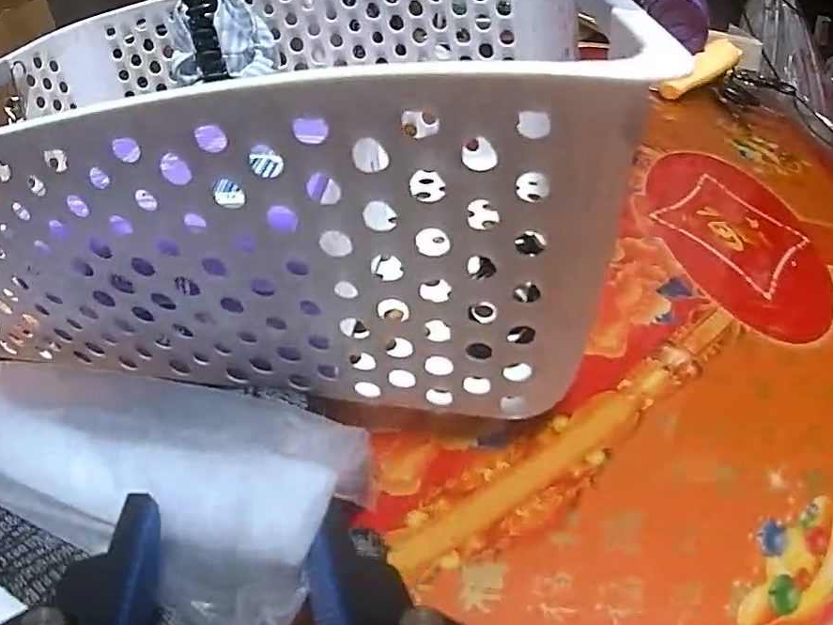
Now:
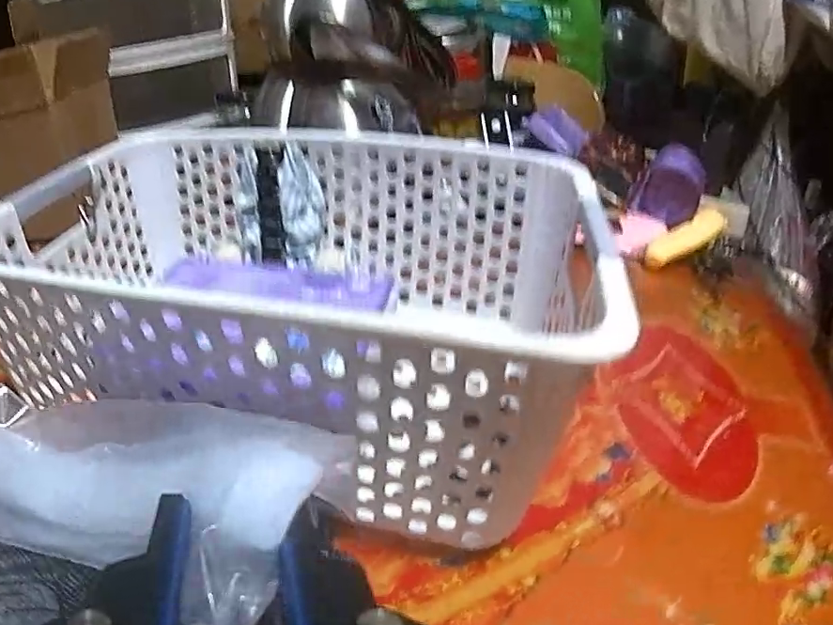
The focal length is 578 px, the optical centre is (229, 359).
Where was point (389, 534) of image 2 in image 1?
[403, 410]
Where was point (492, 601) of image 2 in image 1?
[552, 490]
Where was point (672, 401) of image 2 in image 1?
[725, 231]
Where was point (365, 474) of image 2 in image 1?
[353, 326]
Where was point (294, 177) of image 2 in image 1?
[232, 19]
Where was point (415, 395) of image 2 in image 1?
[395, 191]
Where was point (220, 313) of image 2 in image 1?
[107, 130]
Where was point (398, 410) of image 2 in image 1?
[377, 219]
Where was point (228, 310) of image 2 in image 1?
[110, 118]
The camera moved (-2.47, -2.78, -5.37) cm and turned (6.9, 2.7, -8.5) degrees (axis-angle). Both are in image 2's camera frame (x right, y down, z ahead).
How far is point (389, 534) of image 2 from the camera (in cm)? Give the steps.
Same point in image 1: (403, 410)
Lens distortion: too large to triangulate
Estimated depth ≈ 24.3 cm
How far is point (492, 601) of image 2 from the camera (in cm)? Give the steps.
Same point in image 1: (552, 490)
Lens distortion: too large to triangulate
Estimated depth ≈ 20.7 cm
